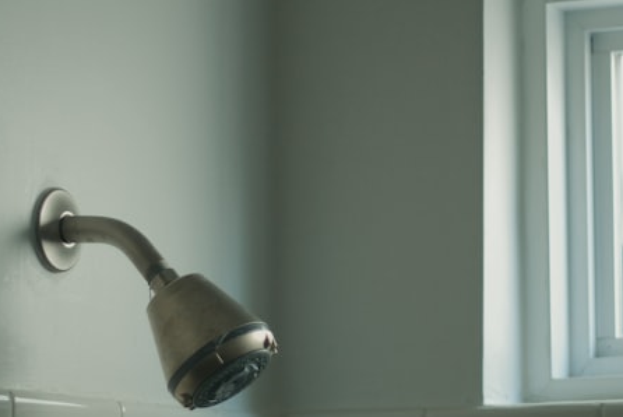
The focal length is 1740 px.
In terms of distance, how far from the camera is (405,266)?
2373 millimetres

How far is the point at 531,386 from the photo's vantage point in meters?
2.42

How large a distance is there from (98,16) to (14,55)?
20 cm

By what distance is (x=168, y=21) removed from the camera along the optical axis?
218 cm

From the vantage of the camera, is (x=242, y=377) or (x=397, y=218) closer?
(x=242, y=377)

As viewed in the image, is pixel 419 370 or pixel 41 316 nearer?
pixel 41 316

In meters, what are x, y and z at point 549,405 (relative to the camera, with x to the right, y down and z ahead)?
(0.31, 0.25, 2.25)

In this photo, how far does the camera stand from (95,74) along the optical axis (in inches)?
78.5

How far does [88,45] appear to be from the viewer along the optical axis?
6.52 feet

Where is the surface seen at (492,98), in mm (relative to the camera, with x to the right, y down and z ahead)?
(248, -150, 2389)

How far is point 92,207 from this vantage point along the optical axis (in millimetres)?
1958

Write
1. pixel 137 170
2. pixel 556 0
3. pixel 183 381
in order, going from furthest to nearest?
pixel 556 0, pixel 137 170, pixel 183 381

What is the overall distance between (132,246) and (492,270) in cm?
70

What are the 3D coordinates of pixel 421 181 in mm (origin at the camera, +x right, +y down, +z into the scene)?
(150, -37, 2382)

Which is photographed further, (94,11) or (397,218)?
(397,218)

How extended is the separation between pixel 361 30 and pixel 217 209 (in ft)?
1.20

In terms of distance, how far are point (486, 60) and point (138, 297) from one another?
0.63 metres

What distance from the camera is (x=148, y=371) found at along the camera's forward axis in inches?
81.1

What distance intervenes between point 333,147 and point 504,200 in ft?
0.83

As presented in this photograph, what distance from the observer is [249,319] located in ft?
5.65

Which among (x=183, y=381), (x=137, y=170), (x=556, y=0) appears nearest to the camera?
(x=183, y=381)

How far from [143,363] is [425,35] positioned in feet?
2.17

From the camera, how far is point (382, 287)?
238 cm
